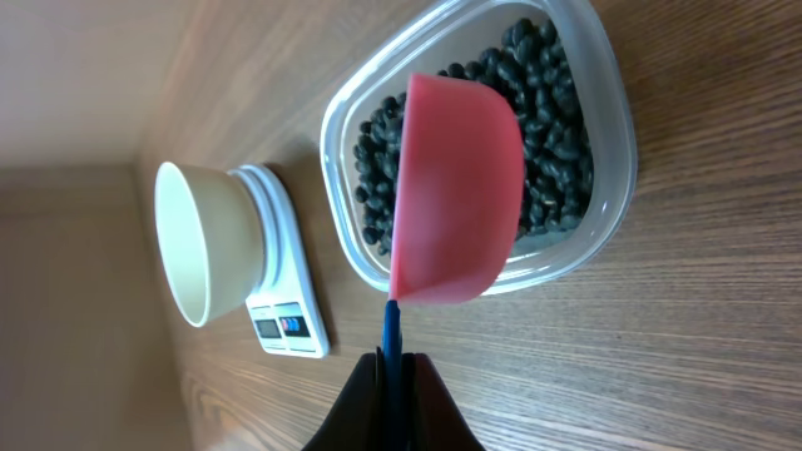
Distance from the end of the fingers to the bowl at pixel [460, 25], please. Answer in millimetres. -> Close to 142 mm.
Distance from the end of the fingers to the white scale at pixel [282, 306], please. Answer in millimetres. -> Close to 370 mm.
Distance from the end of the fingers to the pink scoop, please. Answer in millimetres. -> Close to 51 mm.
